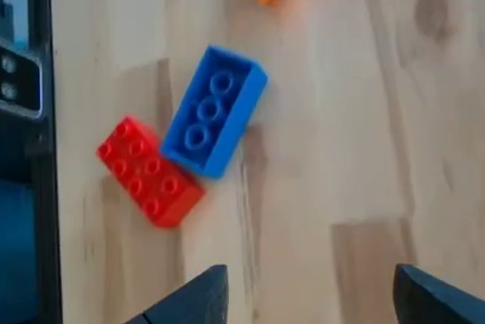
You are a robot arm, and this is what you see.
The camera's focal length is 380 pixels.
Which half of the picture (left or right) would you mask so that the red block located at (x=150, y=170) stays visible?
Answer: right
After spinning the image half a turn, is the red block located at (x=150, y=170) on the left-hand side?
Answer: no
